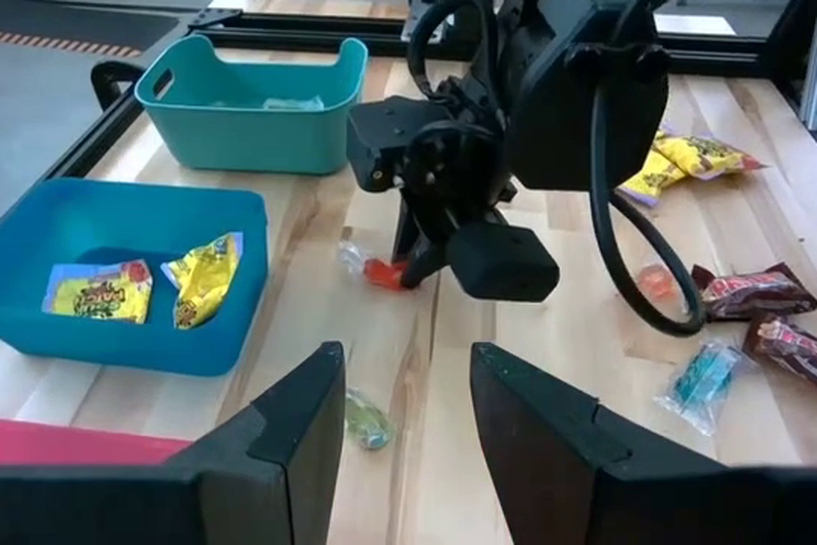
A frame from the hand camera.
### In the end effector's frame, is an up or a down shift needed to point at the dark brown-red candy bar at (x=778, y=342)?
The gripper should go down.

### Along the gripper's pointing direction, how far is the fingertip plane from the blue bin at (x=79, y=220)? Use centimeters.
Still 28.9 centimeters.

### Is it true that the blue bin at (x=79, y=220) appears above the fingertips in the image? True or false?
True.

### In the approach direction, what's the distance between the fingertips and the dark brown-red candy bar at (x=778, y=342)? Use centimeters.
18.9 centimeters forward.

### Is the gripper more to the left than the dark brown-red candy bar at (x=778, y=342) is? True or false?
true

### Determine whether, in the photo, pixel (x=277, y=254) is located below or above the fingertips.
Pixel (x=277, y=254) appears above the fingertips in the photo.

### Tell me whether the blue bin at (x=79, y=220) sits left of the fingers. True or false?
true

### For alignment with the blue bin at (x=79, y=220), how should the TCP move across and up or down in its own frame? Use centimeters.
Move the gripper 24.2 centimeters left and 3.6 centimeters down.

